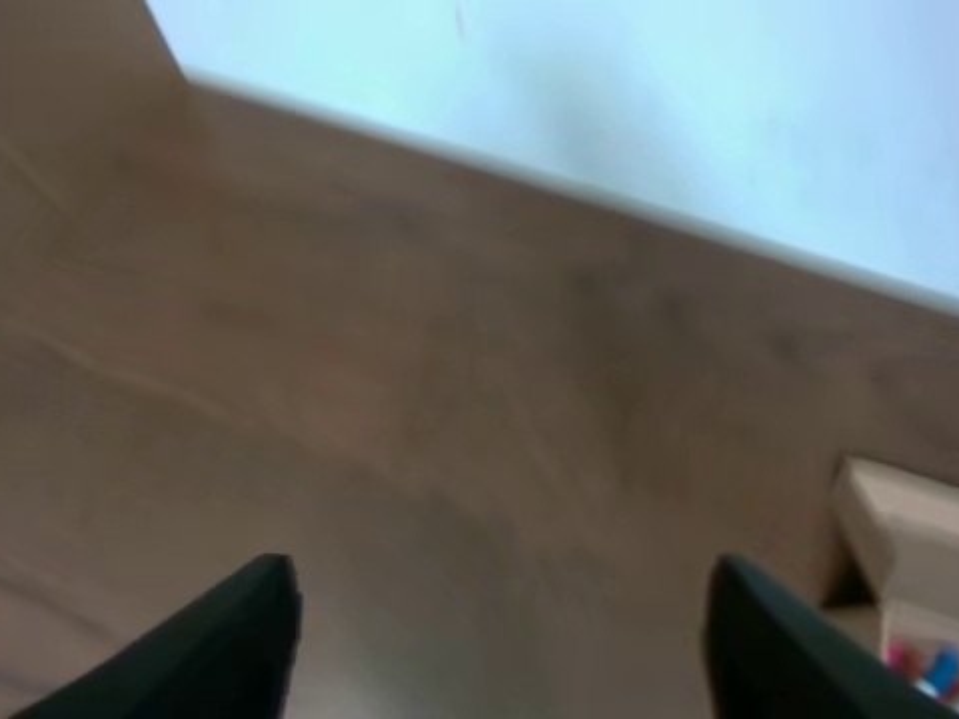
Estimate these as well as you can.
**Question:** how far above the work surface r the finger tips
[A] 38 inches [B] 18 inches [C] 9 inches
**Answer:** [B]

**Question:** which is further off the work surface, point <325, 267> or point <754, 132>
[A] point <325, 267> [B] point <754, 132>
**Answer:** [B]

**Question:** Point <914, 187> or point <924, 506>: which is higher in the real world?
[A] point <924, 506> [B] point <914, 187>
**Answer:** [B]

